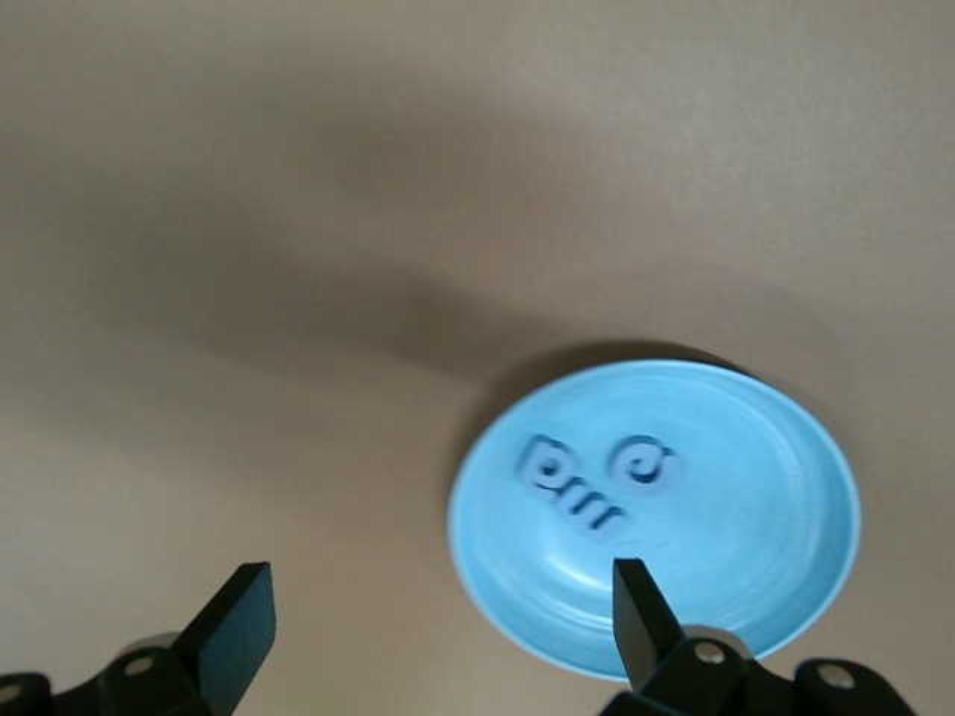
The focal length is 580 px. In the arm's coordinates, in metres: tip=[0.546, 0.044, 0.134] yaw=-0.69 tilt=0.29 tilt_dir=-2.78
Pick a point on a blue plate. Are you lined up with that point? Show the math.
Blue plate: at (681, 466)
Where the gripper would land: (496, 381)
Offset right in the picture ≈ 0.093 m
Offset up in the picture ≈ -0.041 m
Picture right, in the arm's axes = (cos(yaw), sin(yaw)) = (cos(-0.69), sin(-0.69)) = (0.771, -0.637)
Picture up, in the arm's axes = (-sin(yaw), cos(yaw)) = (0.637, 0.771)
Move = offset right · picture right + offset up · picture up = 0.093 · (0.771, -0.637) + (-0.041) · (0.637, 0.771) = (0.046, -0.091) m
New position = tip + move = (0.546, 0.044) + (0.046, -0.091) = (0.592, -0.047) m
Distance to move = √(0.046² + (-0.091)²) = 0.102 m
Lined up (within 0.02 m)? 0.102 ≥ 0.02, so no
